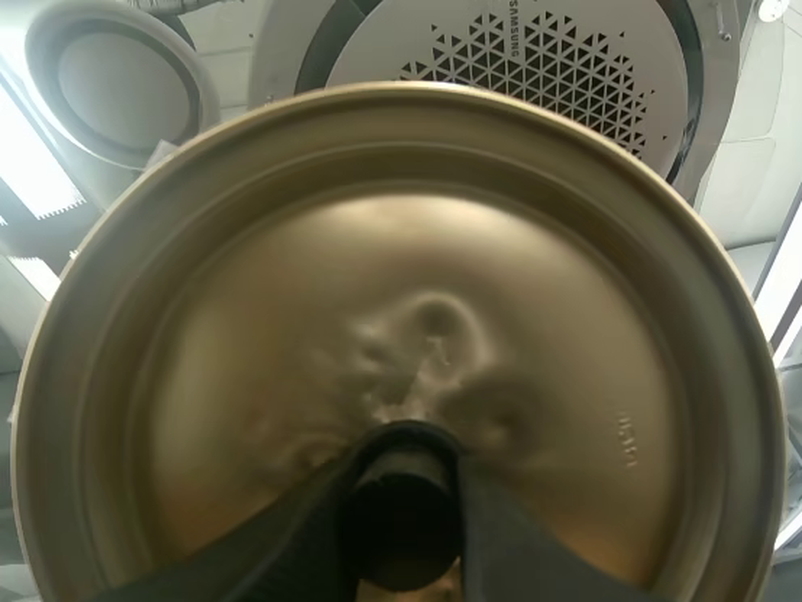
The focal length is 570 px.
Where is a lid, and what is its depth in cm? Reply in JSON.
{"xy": [365, 256], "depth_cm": 13.4}
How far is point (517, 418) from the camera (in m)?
0.136
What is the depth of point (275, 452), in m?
0.137
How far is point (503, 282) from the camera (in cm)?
13.3
